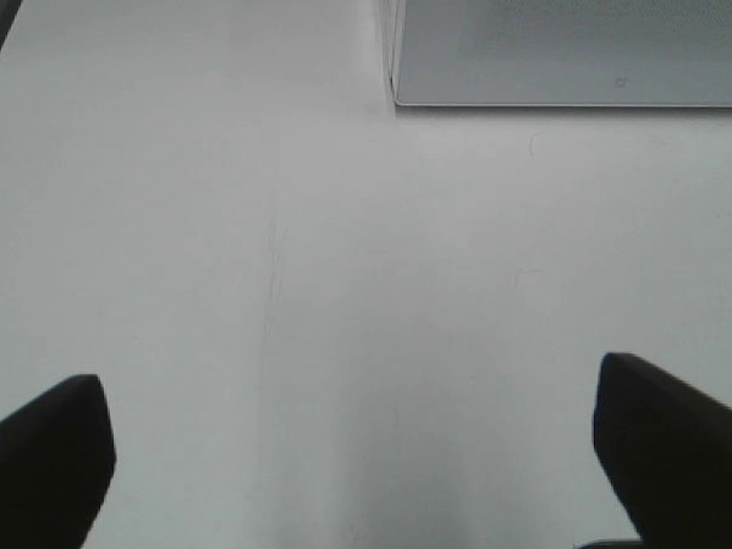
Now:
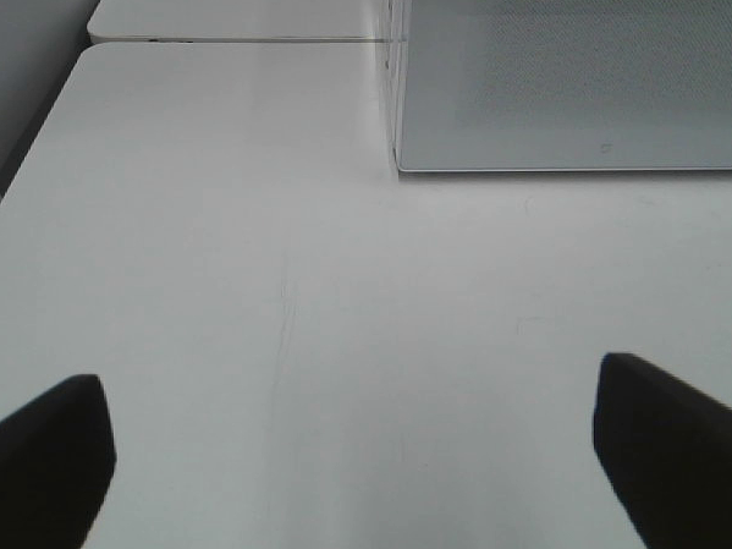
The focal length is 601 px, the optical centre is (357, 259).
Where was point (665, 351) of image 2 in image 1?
[668, 308]
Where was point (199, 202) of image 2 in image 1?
[178, 137]
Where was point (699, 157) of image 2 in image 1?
[719, 91]
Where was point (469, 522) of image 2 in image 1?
[462, 487]
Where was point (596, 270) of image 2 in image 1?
[602, 219]
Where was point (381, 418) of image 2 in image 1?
[374, 379]
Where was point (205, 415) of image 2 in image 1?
[192, 375]
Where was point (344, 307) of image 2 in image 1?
[335, 258]
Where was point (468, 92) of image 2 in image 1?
[475, 18]
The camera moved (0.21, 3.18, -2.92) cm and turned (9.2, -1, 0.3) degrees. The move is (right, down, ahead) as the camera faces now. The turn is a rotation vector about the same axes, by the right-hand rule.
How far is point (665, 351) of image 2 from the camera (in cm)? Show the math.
In image 1: (668, 308)
Lens distortion: small
Corrected for the turn = (668, 308) rotated by (-9.2, 1, -0.3) degrees = (690, 407)
Parallax in y = 407 - 351 = 56 px
Pixels from centre = 407 - 259 = 148 px
Depth = (focal length * move down - pixels from centre * move ahead) / parallax = (601 * 3.18 - 148 * (-2.92)) / 56 = (1911.18 - (-432.16)) / 56 = 2343.34 / 56 = 41.8 cm
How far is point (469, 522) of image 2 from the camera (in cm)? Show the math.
In image 1: (462, 487)
Lens distortion: small
Corrected for the turn = (462, 487) rotated by (-9.2, 1, -0.3) degrees = (483, 606)
Parallax in y = 606 - 522 = 84 px
Pixels from centre = 606 - 259 = 347 px
Depth = (focal length * move down - pixels from centre * move ahead) / parallax = (601 * 3.18 - 347 * (-2.92)) / 84 = (1911.18 - (-1013.24)) / 84 = 2924.42 / 84 = 34.8 cm
